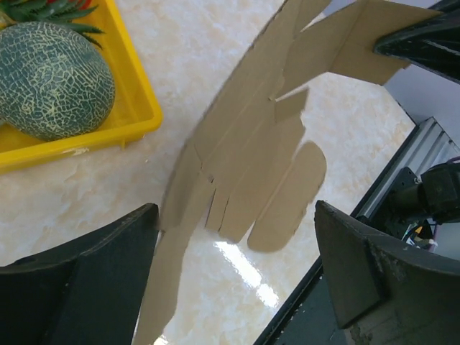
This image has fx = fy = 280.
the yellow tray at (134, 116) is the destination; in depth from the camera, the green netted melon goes farther
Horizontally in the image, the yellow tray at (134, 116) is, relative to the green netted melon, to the right.
